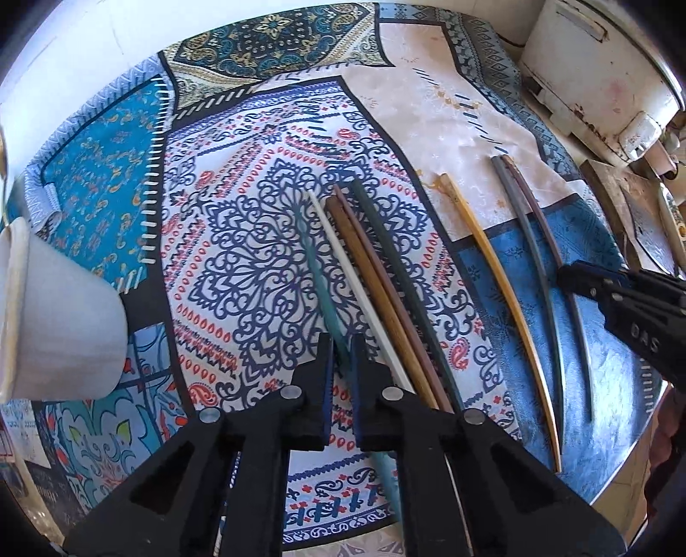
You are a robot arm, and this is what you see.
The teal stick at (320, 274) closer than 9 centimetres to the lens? No.
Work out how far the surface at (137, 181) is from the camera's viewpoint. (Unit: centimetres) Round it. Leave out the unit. 15
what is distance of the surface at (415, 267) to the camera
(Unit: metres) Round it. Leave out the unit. 0.14
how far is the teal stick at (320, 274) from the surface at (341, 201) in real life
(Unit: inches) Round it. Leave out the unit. 2
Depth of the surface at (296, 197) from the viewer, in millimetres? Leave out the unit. 152
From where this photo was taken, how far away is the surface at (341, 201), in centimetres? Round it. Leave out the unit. 15
